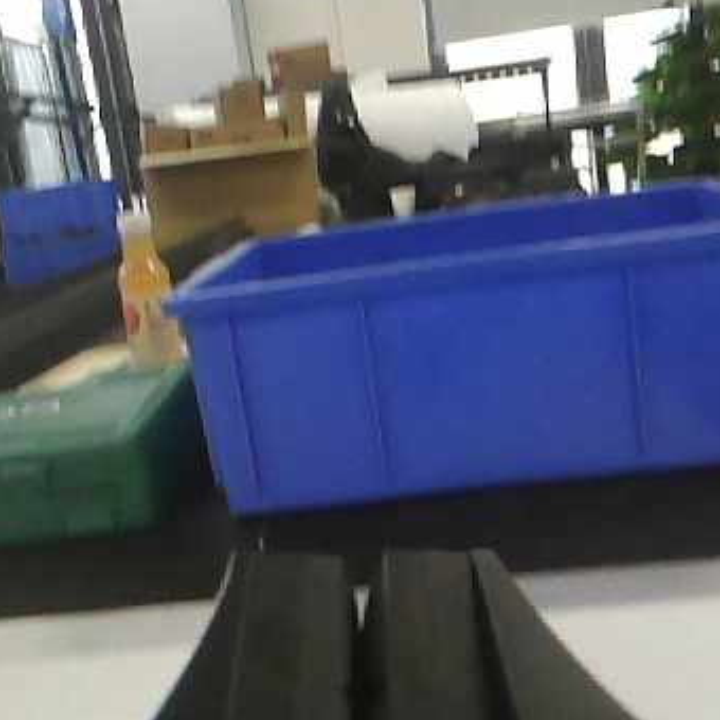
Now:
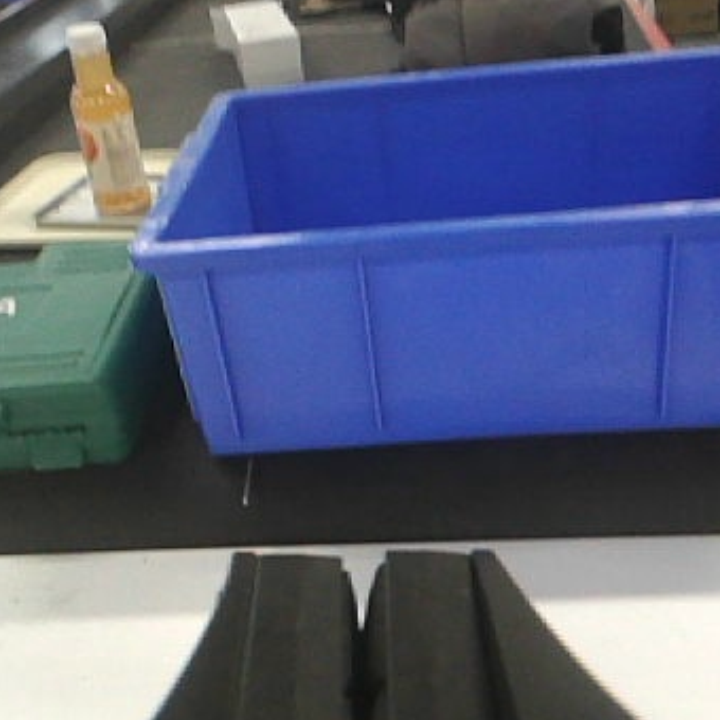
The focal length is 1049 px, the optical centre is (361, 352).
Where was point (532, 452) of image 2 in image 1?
[528, 495]
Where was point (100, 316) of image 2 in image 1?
[135, 404]
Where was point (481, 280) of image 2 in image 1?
[469, 323]
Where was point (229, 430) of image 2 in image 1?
[248, 483]
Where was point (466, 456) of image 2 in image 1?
[467, 502]
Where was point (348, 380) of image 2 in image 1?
[355, 427]
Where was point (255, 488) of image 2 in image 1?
[270, 541]
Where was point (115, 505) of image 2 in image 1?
[141, 559]
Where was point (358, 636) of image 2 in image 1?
on the gripper
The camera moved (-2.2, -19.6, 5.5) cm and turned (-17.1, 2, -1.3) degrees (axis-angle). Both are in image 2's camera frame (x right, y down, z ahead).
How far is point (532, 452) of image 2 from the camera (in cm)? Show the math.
Same point in image 1: (528, 495)
Lens distortion: small
With the camera's turn undone = (528, 495) rotated by (17.1, -2, 1.3) degrees = (491, 183)
Shift in y = 183 - 452 = -269 px
Pixels from centre = 183 - 352 = -169 px
Depth = (focal length * move down - pixels from centre * move ahead) / shift = (1049 * (-19.6) - (-169) * 5.5) / (-269) = (-20560.4 - (-929.5)) / (-269) = -19630.9 / (-269) = 73.0 cm
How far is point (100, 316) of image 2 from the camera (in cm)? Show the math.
Same point in image 1: (135, 404)
Lens distortion: small
With the camera's turn undone = (135, 404) rotated by (17.1, -2, 1.3) degrees = (91, 79)
Shift in y = 79 - 316 = -237 px
Pixels from centre = 79 - 352 = -273 px
Depth = (focal length * move down - pixels from centre * move ahead) / shift = (1049 * (-19.6) - (-273) * 5.5) / (-237) = (-20560.4 - (-1501.5)) / (-237) = -19058.9 / (-237) = 80.4 cm
